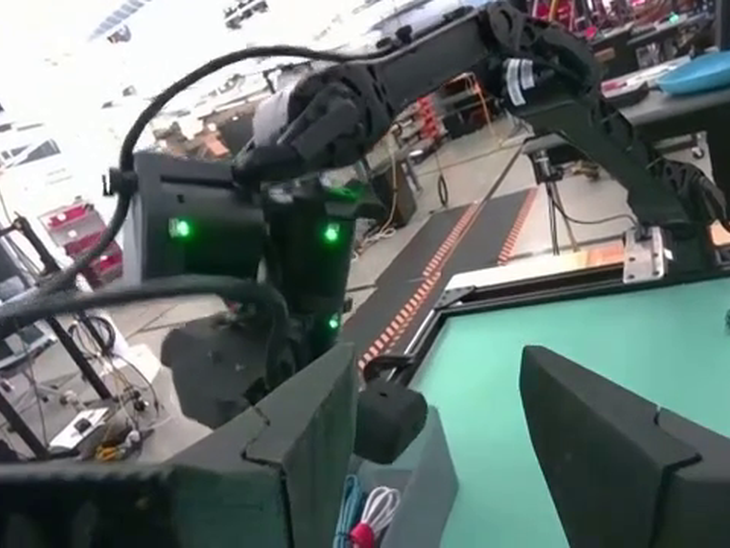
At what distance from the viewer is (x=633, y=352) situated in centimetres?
56.0

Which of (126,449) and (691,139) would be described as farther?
(126,449)

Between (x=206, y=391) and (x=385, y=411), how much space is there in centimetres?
10.1

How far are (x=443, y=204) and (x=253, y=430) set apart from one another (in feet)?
13.23

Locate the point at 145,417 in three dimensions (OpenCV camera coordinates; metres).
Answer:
(-1.273, 0.836, 2.926)

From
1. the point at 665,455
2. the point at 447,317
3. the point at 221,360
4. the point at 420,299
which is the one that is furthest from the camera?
the point at 420,299

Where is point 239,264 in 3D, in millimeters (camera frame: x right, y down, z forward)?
(-68, -5, 272)

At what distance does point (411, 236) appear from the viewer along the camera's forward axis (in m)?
3.75

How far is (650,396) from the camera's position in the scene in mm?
494

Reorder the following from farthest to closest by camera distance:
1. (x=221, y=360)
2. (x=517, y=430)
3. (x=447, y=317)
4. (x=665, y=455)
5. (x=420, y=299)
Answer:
(x=420, y=299), (x=447, y=317), (x=517, y=430), (x=221, y=360), (x=665, y=455)

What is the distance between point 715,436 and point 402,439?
0.787 feet

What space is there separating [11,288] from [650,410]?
10.991 feet

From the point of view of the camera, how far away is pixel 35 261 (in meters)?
2.93

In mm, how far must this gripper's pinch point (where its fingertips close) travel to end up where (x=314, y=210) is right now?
186

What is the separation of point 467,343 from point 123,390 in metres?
2.91

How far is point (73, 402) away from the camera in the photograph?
3.17m

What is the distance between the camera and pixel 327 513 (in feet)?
0.26

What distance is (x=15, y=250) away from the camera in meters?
2.86

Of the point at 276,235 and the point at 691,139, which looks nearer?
the point at 276,235

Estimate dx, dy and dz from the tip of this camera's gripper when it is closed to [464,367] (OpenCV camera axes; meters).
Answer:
(0.124, 0.112, 0.579)

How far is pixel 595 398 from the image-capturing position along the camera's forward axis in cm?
7.6

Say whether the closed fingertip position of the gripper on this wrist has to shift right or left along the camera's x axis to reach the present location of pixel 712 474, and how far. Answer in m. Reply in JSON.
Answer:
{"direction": "right", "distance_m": 0.022}

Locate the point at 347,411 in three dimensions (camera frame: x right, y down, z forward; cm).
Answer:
(-0.3, 2.6, 9.2)

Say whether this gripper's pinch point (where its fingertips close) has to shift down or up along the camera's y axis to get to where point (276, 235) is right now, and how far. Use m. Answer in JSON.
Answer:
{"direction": "up", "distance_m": 0.042}

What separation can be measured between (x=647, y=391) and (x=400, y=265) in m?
2.79

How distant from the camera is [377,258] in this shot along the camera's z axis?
11.939 ft

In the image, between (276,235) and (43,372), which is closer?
(276,235)
